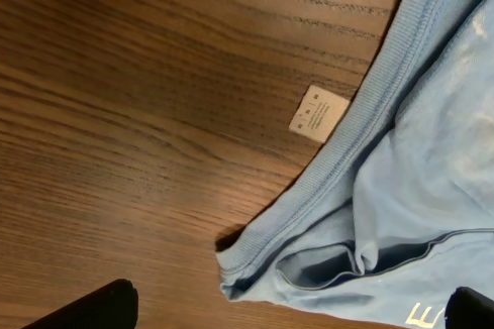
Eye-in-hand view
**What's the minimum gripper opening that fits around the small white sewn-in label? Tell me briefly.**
Width-wise, the small white sewn-in label comes in at 2.2 centimetres.

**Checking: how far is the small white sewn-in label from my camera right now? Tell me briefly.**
In camera coordinates, the small white sewn-in label has a depth of 16.8 centimetres.

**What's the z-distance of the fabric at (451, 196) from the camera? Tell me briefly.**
Seen from the camera, the fabric at (451, 196) lies at a depth of 19.8 centimetres.

